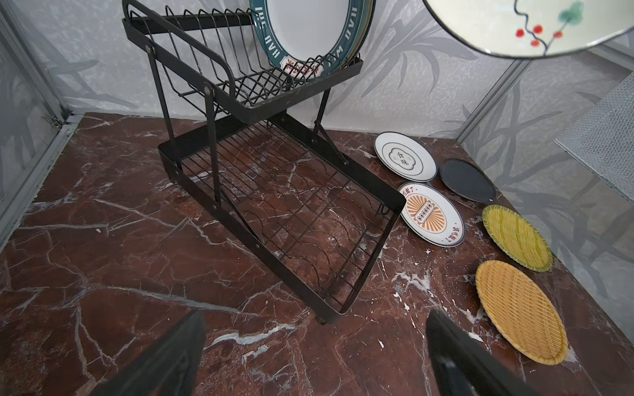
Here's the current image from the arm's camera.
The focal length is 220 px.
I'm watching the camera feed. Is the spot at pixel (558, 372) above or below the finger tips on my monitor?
below
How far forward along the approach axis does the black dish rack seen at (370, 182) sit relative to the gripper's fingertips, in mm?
402 millimetres
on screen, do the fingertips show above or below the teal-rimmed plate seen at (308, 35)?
below
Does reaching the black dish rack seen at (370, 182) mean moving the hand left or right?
right
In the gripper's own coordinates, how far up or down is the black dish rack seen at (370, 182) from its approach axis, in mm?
112 millimetres down
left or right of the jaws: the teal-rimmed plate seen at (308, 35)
left
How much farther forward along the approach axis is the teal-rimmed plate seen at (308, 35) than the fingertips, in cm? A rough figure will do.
39 centimetres
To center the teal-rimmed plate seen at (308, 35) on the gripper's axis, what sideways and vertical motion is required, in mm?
11 millimetres to the left and 148 millimetres up
